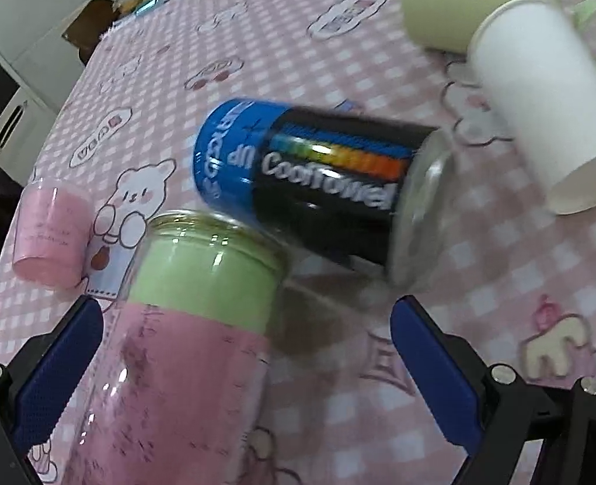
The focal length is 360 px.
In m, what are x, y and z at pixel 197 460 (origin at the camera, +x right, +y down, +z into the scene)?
(-0.029, 0.073, 0.100)

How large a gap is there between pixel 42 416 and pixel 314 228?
10.9 centimetres

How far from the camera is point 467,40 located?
7.33 inches

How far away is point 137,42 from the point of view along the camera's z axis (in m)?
0.500

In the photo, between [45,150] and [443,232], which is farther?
[45,150]

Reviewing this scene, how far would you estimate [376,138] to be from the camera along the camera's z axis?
12.3cm

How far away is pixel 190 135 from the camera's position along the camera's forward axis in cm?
28.4

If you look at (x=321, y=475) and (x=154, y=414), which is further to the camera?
(x=321, y=475)

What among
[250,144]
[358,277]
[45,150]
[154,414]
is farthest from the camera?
[45,150]

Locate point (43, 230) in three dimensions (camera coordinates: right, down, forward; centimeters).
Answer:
(-17.8, -0.4, 21.0)

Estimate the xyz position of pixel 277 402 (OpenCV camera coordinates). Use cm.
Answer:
(-0.7, 7.3, 15.4)

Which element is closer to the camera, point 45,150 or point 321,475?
point 321,475

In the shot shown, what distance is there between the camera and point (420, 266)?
14.5cm

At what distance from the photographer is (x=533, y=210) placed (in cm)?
15.2

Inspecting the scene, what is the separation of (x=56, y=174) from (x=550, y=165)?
46.3 cm

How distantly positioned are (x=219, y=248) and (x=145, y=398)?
2.31 inches

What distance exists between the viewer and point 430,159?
4.59 inches

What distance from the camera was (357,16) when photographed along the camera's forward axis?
0.965ft

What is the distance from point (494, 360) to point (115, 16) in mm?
1168

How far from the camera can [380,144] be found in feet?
0.395

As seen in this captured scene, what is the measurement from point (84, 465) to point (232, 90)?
0.983 feet

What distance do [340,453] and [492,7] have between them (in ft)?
0.793

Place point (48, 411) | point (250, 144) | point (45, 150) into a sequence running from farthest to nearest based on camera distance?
point (45, 150), point (250, 144), point (48, 411)
